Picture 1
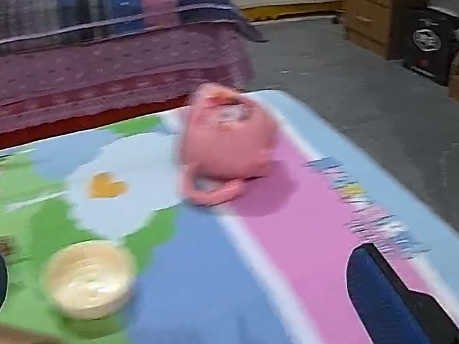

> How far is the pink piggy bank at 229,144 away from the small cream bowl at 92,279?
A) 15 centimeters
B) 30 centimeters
A
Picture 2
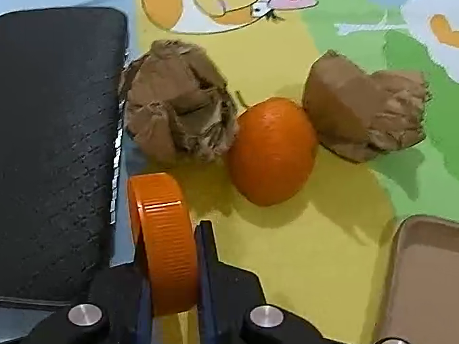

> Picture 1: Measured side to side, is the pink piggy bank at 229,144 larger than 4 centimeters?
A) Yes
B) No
A
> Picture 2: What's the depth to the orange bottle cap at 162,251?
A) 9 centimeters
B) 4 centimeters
A
